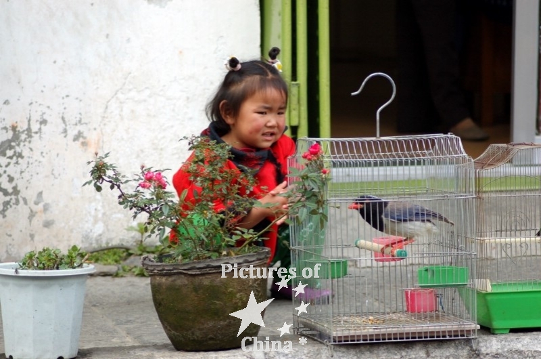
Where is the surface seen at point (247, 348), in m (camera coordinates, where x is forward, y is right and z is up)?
(7.08, -0.09, -0.71)

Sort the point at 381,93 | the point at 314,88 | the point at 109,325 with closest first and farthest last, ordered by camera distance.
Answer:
the point at 109,325 < the point at 314,88 < the point at 381,93

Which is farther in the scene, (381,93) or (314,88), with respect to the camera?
(381,93)

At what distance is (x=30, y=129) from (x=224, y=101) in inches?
93.1

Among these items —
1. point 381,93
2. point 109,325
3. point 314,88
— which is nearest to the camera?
point 109,325

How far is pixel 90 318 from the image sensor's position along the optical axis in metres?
8.77

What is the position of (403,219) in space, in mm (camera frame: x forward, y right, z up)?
(7109, 558, -166)

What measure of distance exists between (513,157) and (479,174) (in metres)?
0.17

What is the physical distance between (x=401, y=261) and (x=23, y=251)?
3791 millimetres

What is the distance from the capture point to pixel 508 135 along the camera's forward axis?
15.5m

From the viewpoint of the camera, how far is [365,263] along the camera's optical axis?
761 centimetres

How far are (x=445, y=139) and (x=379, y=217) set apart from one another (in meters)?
0.61

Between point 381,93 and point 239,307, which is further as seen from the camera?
point 381,93

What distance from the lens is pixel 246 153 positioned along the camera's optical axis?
27.2ft

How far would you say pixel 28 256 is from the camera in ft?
22.6

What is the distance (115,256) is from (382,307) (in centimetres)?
355

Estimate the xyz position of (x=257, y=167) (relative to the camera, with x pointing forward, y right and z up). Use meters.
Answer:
(8.30, -0.06, 0.06)

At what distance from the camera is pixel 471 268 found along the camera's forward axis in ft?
23.7

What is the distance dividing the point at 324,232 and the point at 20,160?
3.64m

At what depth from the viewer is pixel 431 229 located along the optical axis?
24.0 ft

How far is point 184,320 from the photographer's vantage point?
681cm

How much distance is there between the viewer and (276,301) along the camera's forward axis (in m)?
9.52

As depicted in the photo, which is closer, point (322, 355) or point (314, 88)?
point (322, 355)
